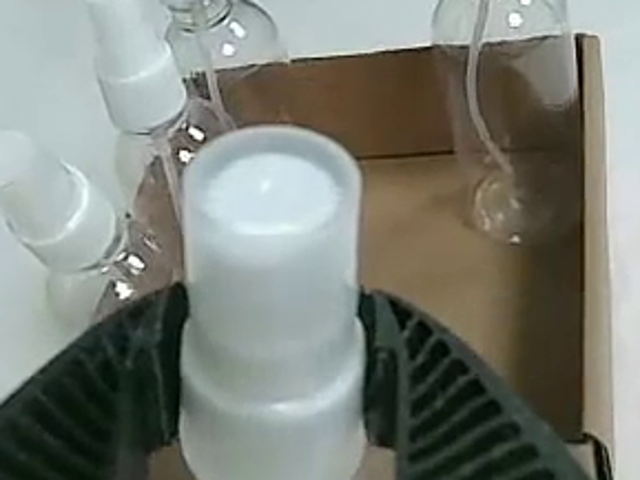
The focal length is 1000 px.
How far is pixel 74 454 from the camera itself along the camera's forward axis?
0.102m

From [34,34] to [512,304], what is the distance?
1.002 feet

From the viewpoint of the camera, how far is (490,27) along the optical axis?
290mm

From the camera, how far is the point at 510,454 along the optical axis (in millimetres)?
102

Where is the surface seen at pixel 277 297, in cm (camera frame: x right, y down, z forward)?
(-0.5, 0.7, 11.9)

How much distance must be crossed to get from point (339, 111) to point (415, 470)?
0.288 metres

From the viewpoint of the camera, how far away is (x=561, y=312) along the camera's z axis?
32.4 cm

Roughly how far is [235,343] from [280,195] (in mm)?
19

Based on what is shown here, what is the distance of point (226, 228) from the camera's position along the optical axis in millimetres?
116

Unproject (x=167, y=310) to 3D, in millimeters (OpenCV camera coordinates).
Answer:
(-20, 9, 130)

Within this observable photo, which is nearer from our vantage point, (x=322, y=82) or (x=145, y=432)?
(x=145, y=432)

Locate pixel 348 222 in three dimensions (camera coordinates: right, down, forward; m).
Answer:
(0.004, -0.002, 0.121)

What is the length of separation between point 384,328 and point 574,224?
235 mm

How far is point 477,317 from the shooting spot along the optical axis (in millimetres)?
332

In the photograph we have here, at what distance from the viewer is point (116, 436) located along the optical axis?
107 millimetres

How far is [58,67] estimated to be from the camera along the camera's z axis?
1.597ft

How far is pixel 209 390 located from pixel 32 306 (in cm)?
27.7

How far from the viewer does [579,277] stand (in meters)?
0.331
